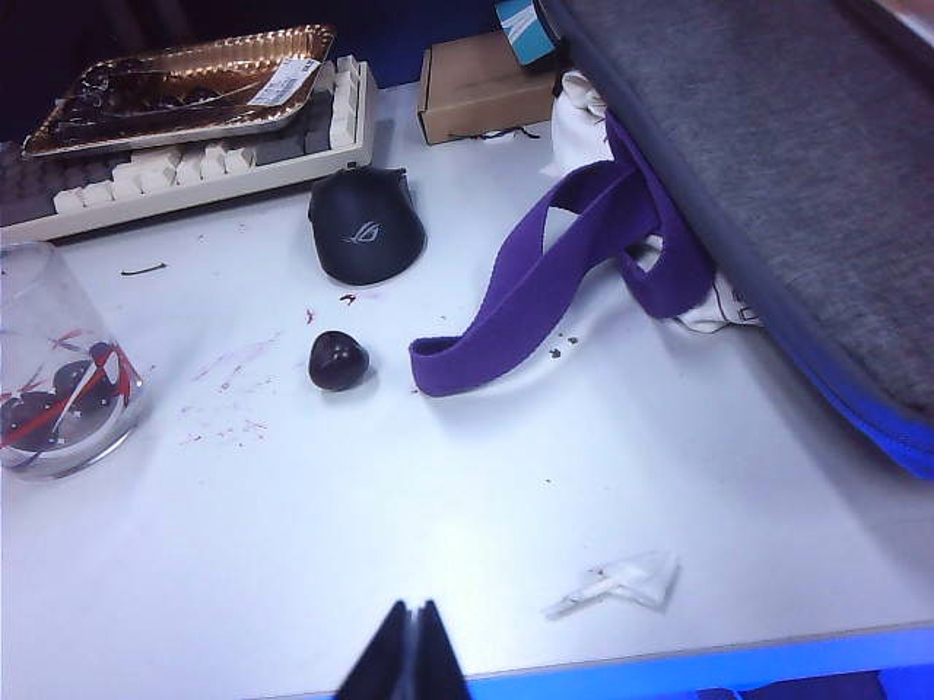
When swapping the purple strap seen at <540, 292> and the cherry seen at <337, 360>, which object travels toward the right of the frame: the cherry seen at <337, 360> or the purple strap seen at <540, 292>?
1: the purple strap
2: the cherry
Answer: 2
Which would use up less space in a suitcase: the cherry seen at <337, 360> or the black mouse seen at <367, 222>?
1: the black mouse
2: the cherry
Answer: 2
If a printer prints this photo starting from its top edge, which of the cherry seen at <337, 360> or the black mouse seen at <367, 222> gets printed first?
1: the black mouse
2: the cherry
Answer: 1
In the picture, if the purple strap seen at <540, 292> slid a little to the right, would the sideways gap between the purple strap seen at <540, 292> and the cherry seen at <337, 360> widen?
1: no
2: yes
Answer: 2
